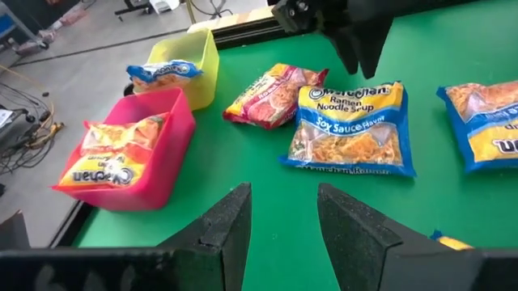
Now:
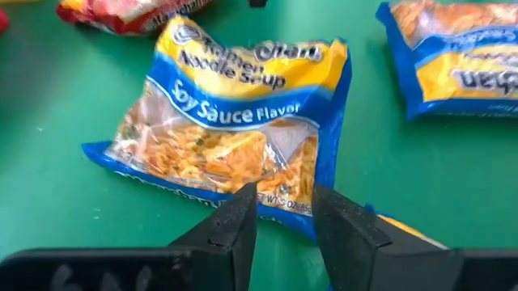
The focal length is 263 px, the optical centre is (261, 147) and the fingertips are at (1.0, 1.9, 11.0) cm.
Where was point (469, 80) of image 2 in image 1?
[507, 146]
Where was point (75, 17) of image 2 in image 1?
[235, 119]
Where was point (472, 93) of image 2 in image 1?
[511, 155]
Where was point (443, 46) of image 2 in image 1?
[486, 121]
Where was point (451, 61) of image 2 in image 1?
[492, 133]
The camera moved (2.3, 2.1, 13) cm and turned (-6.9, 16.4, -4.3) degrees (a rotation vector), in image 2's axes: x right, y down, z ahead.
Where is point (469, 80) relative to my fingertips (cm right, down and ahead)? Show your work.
Same point in image 1: (507, 146)
Lens distortion: small
Without the rotation = (507, 146) rotated by (6.9, -16.4, 4.3) degrees = (394, 130)
Disparity in x = 394 - 469 = -75 px
Pixels from centre = 394 - 261 = 133 px
Depth = (focal length * move right - pixels from centre * move ahead) / disparity = (263 * 2.3 - 133 * 13) / (-75) = (604.9 - 1729) / (-75) = -1124.1 / (-75) = 15.0 cm
Right of the camera ~ 12.0 cm
Down from the camera ~ -3.9 cm
Offset = (right, down, depth) - fingertips = (12.0, -3.9, 15.0) - (1.0, 1.9, 11.0) = (11.0, -5.8, 4.0) cm
Would closing now pinch that exact spot? no
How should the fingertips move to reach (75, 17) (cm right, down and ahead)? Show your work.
Same point in image 1: (235, 119)
Lens distortion: small
Without the rotation = (235, 119) rotated by (6.9, -16.4, 4.3) degrees = (157, 78)
Disparity in x = 157 - 75 = 82 px
Pixels from centre = 157 - 261 = -104 px
Depth = (focal length * move right - pixels from centre * move ahead) / disparity = (263 * 2.3 - (-104) * 13) / 82 = (604.9 - (-1352)) / 82 = 1956.9 / 82 = 23.9 cm
Right of the camera ~ -17.1 cm
Down from the camera ~ -12.1 cm
Offset = (right, down, depth) - fingertips = (-17.1, -12.1, 23.9) - (1.0, 1.9, 11.0) = (-18.1, -14.0, 12.9) cm
Would closing now pinch that exact spot? no
